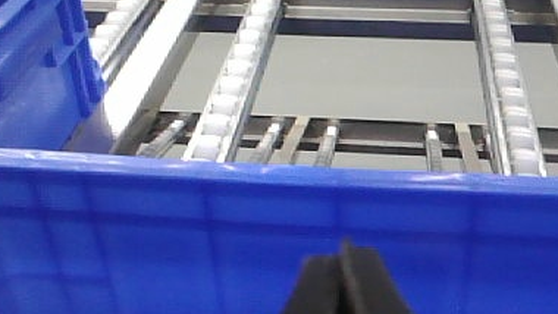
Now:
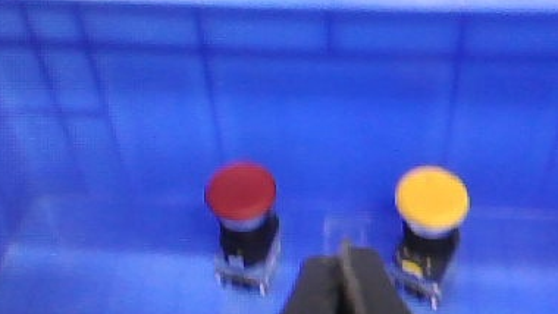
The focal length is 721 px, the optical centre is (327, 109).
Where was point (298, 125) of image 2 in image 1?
hidden
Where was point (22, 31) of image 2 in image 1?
[30, 201]
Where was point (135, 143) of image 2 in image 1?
[137, 311]
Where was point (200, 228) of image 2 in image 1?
out of view
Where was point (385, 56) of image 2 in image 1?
[395, 234]
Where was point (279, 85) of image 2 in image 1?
[286, 259]
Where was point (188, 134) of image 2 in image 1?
[192, 304]
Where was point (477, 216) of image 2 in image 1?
out of view
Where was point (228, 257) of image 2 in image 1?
out of view
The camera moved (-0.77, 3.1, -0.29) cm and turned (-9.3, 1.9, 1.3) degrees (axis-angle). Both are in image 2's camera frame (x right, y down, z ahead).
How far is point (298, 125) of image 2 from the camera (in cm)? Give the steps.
In image 1: hidden, so can't triangulate
Depth ≈ 42.9 cm
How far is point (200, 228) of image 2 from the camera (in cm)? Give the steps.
In image 1: out of view, so can't triangulate
Depth ≈ 46.6 cm
